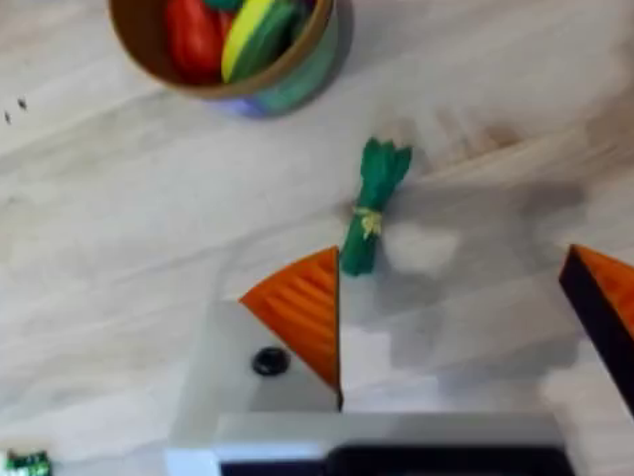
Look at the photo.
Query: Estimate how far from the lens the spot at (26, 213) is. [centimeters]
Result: 43.3 cm.
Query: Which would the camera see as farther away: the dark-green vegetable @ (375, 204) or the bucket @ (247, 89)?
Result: The dark-green vegetable.
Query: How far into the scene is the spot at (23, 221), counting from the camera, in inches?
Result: 17.1 in.
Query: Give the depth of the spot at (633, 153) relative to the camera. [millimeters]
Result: 320 mm.
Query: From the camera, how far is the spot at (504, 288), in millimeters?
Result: 338 mm.
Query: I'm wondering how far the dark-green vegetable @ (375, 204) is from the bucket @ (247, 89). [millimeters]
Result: 116 mm.
